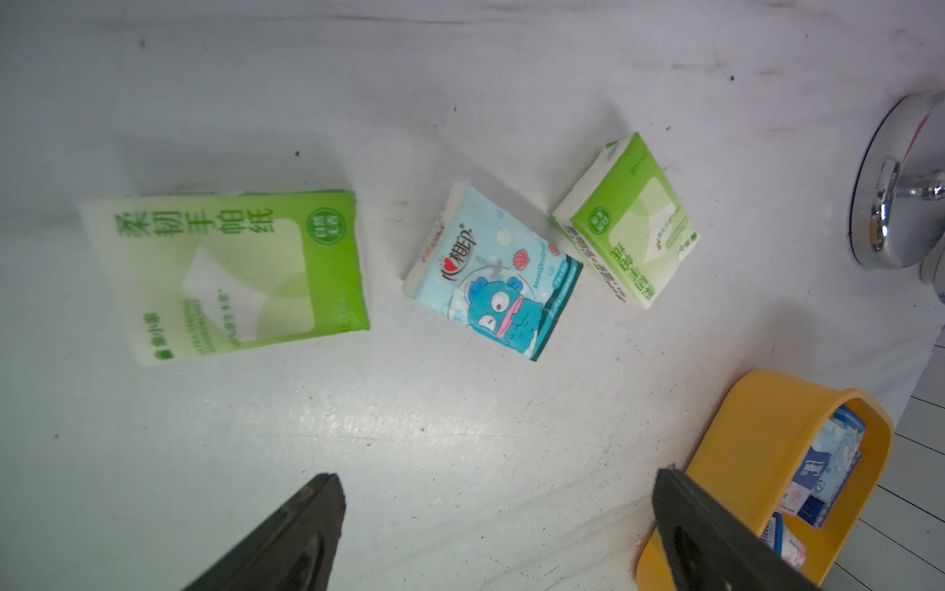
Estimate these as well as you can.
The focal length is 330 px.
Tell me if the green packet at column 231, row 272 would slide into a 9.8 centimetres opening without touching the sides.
Yes.
